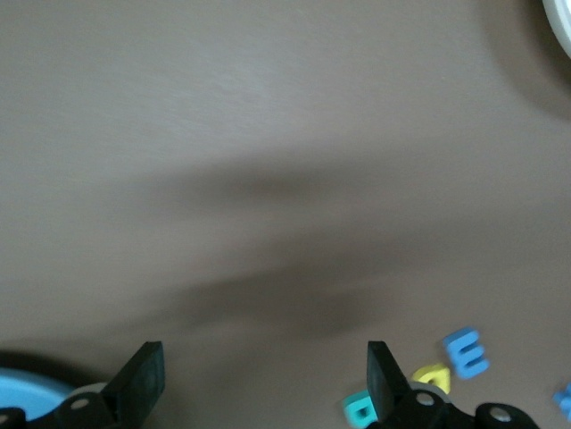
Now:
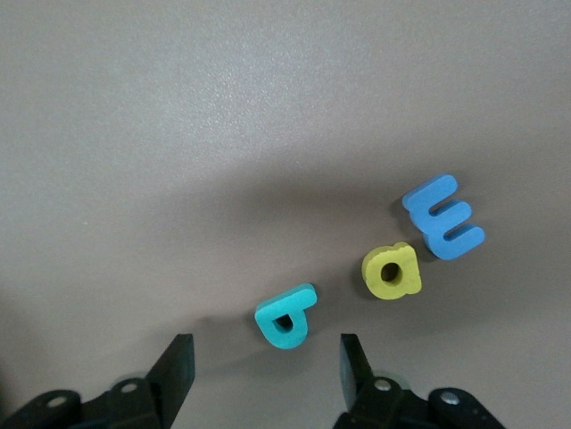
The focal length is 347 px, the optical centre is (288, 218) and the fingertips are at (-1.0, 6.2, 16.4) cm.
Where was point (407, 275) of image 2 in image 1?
[442, 385]
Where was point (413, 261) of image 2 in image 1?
[447, 377]
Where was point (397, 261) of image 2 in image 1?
[437, 377]
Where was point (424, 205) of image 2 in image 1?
[458, 347]
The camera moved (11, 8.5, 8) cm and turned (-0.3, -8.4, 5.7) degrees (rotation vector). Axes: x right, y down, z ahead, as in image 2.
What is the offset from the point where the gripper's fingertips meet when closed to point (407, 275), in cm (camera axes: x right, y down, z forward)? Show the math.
Match in image 1: (442, 385)
Lens distortion: small
With the camera's turn undone = (442, 385) rotated by (0.3, 8.4, -5.7) degrees = (525, 377)
Shift in x = 525 − 407 = 118 px
Pixels from centre = 525 − 288 = 237 px
Depth = (focal length × move right − pixels from centre × move ahead) / shift = (347 × 11 − 237 × 8) / 118 = (3817 − 1896) / 118 = 1921 / 118 = 16.3 cm
Right of the camera = (x − centre x) × depth / focal length = (407 − 288) × 16.3 / 347 = 5.6 cm
Down from the camera = (y − centre y) × depth / focal length = (275 − 218) × 16.3 / 347 = 2.7 cm
Offset = (right, down, depth) − fingertips = (5.6, 2.7, 16.3) − (-1.0, 6.2, 16.4) = (6.6, -3.5, -0.1) cm
Would closing now pinch that exact spot? no
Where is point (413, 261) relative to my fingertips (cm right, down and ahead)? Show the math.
Match in image 1: (447, 377)
Lens distortion: small
With the camera's turn undone = (447, 377) rotated by (0.3, 8.4, -5.7) degrees = (530, 368)
Shift in x = 530 − 413 = 117 px
Pixels from centre = 530 − 288 = 242 px
Depth = (focal length × move right − pixels from centre × move ahead) / shift = (347 × 11 − 242 × 8) / 117 = (3817 − 1936) / 117 = 1881 / 117 = 16.1 cm
Right of the camera = (x − centre x) × depth / focal length = (413 − 288) × 16.1 / 347 = 5.8 cm
Down from the camera = (y − centre y) × depth / focal length = (261 − 218) × 16.1 / 347 = 2.0 cm
Offset = (right, down, depth) − fingertips = (5.8, 2.0, 16.1) − (-1.0, 6.2, 16.4) = (6.8, -4.2, -0.3) cm
Would closing now pinch that exact spot? no
